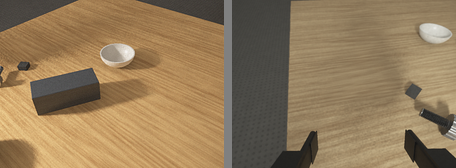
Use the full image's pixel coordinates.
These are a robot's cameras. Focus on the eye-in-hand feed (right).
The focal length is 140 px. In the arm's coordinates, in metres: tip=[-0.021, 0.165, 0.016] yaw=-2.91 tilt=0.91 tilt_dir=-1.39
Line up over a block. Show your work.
Block: at (413, 91)
Going straight down, the gripper lands at: (355, 158)
Error right in the image ≈ 0.117 m
Error up in the image ≈ 0.116 m
Image right, in the arm's axes = (cos(yaw), sin(yaw)) = (cos(-2.91), sin(-2.91)) = (-0.973, -0.230)
Image up, in the arm's axes = (-sin(yaw), cos(yaw)) = (0.230, -0.973)
Move = error right × image right + error up × image up = 0.117 × (-0.973, -0.230) + 0.116 × (0.230, -0.973) = (-0.087, -0.140) m
Target = tip + move = (-0.021, 0.165) + (-0.087, -0.140) = (-0.108, 0.025) m
Distance to move = √((-0.087)² + (-0.140)²) = 0.165 m
Already lined up (within 0.02 m)? 0.165 ≥ 0.02, so no
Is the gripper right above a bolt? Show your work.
Bolt: at (448, 125)
Going straight down, the gripper lands at: (355, 158)
Error right in the image ≈ 0.144 m
Error up in the image ≈ 0.041 m
Image right, in the arm's axes = (cos(yaw), sin(yaw)) = (cos(-2.91), sin(-2.91)) = (-0.973, -0.230)
Image up, in the arm's axes = (-sin(yaw), cos(yaw)) = (0.230, -0.973)
Move = error right × image right + error up × image up = 0.144 × (-0.973, -0.230) + 0.041 × (0.230, -0.973) = (-0.131, -0.073) m
Target = tip + move = (-0.021, 0.165) + (-0.131, -0.073) = (-0.152, 0.092) m
Distance to move = √((-0.131)² + (-0.073)²) = 0.150 m
Lined up (within 0.02 m)? 0.150 ≥ 0.02, so no
